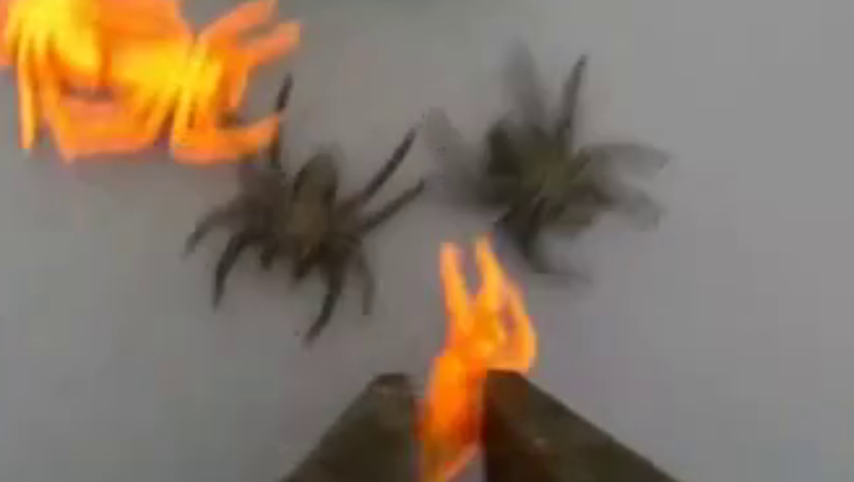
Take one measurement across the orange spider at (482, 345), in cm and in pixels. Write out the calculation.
Real span ~ 3.2 cm
Edge pixels: (468, 465), (494, 252)
Apparent span = sqrt((494 - 468)**2 + (465 - 252)**2) = 215 px
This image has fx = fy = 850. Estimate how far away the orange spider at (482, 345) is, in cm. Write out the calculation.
Depth = focal length * real span / apparent span = 850 * 3.2 / 215 = 12.7 cm
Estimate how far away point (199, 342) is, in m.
0.12
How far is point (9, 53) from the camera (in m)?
0.12
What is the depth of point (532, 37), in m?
0.14
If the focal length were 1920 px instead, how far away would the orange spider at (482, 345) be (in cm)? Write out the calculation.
Depth = focal length * real span / apparent span = 1920 * 3.2 / 215 = 28.6 cm
